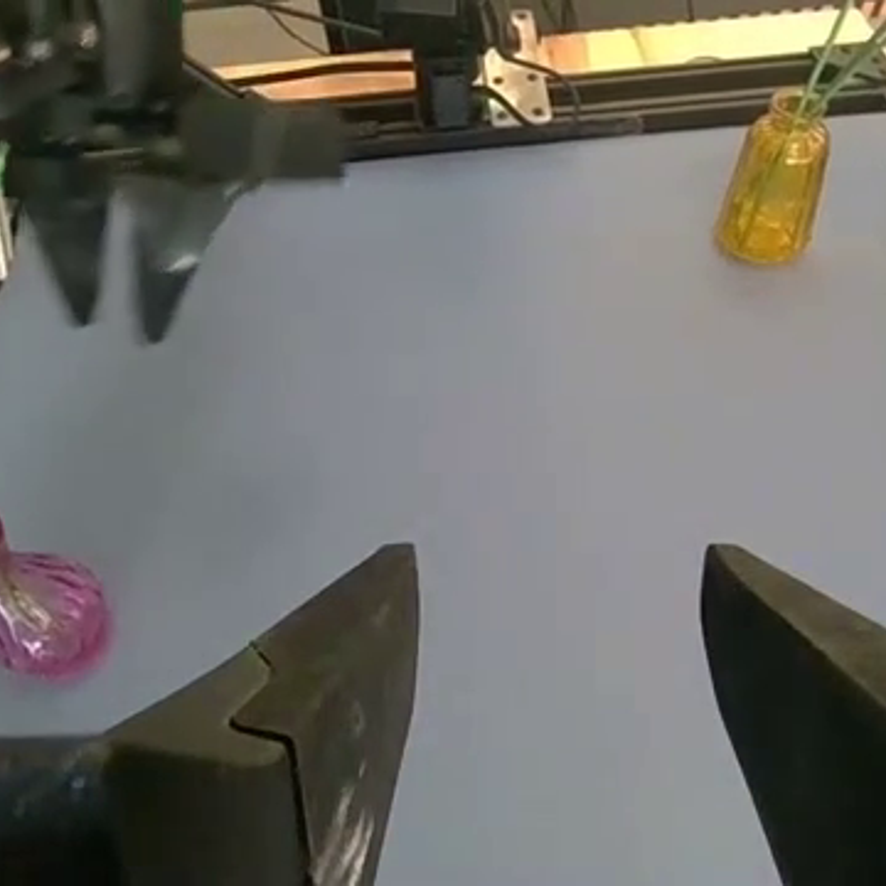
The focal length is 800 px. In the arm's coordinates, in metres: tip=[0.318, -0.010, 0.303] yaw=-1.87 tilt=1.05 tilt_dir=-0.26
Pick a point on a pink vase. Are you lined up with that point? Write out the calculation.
Pink vase: pixel (38, 604)
Where the gripper would land, going straight down: below the image
Offset right in the image ≈ -0.245 m
Offset up in the image ≈ 0.130 m
Image right, in the arm's axes = (cos(yaw), sin(yaw)) = (cos(-1.87), sin(-1.87)) = (-0.295, -0.956)
Image up, in the arm's axes = (-sin(yaw), cos(yaw)) = (0.956, -0.295)
Move = offset right × image right + offset up × image up = -0.245 × (-0.295, -0.956) + 0.130 × (0.956, -0.295) = (0.197, 0.196) m
Goal = tip + move = (0.318, -0.010) + (0.197, 0.196) = (0.515, 0.186) m
Distance to move = √(0.197² + 0.196²) = 0.278 m
Lined up (within 0.02 m)? 0.278 ≥ 0.02, so no
